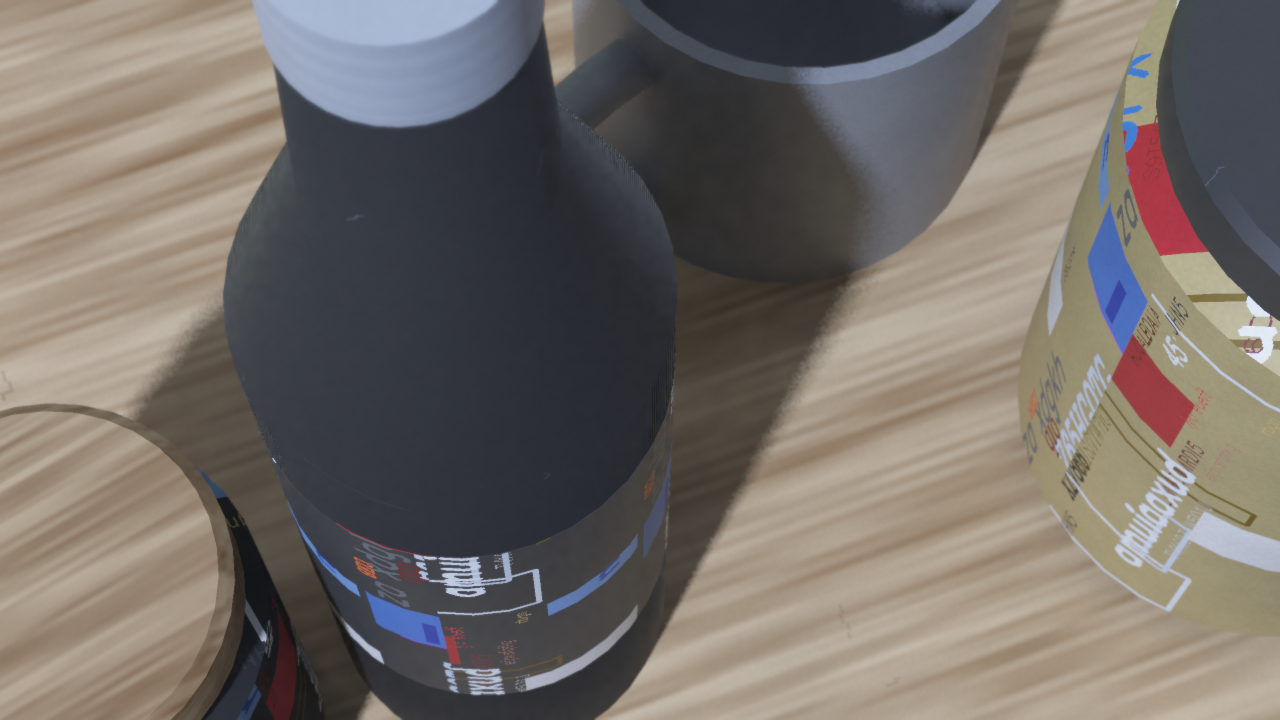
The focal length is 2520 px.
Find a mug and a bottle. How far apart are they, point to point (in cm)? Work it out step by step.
Mug: at (790, 133), depth ≈ 42.5 cm
Bottle: at (459, 358), depth ≈ 30.1 cm
Difference across the image ≈ 6.0 cm
Depth difference = 42.5 - 30.1 = 12.4 cm
Straight-line distance = sqrt(difference across the image^2 + depth difference^2) = sqrt(6.0^2 + 12.4^2) = 13.8 cm
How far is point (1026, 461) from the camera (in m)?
0.470
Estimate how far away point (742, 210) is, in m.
0.456
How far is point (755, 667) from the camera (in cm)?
45.5
